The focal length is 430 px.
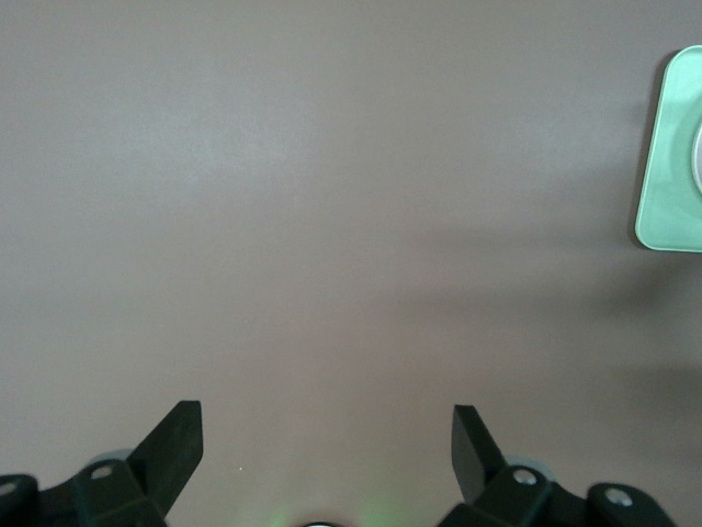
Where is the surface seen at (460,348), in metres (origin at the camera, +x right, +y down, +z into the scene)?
(0.156, 0.119, 0.629)

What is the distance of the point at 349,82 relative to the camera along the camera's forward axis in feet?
1.853

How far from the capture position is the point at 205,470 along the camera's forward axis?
2.182 ft

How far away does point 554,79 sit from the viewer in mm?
564

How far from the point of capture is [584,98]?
56.8 centimetres

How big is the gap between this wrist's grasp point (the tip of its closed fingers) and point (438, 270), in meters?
0.467

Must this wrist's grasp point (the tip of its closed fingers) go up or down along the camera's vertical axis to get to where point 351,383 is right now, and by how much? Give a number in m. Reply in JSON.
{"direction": "down", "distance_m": 0.111}

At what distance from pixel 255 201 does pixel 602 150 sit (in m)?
0.485

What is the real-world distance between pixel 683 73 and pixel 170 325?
31.00 inches

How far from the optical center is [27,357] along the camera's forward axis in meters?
0.632

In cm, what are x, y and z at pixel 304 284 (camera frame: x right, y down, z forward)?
(-7.2, 2.4, 61.3)

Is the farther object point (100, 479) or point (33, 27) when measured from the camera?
point (33, 27)

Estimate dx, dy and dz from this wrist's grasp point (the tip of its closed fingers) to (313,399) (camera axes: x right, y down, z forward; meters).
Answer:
(-0.052, 0.136, 0.479)

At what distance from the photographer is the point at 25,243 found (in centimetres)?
60.2

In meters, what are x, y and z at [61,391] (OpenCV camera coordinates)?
(-0.446, 0.188, 0.642)

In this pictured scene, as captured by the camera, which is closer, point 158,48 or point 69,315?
point 158,48

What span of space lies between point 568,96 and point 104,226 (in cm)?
66.6

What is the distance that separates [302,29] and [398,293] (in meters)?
0.379

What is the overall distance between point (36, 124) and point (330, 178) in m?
0.407

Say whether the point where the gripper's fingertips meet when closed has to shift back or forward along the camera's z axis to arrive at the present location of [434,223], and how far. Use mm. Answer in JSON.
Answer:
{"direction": "forward", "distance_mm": 433}

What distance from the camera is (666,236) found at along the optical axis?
0.595 m

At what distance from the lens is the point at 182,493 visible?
0.673m

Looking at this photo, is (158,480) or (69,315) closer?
(158,480)

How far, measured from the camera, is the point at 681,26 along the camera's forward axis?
1.814 ft

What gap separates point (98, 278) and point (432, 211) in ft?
1.607
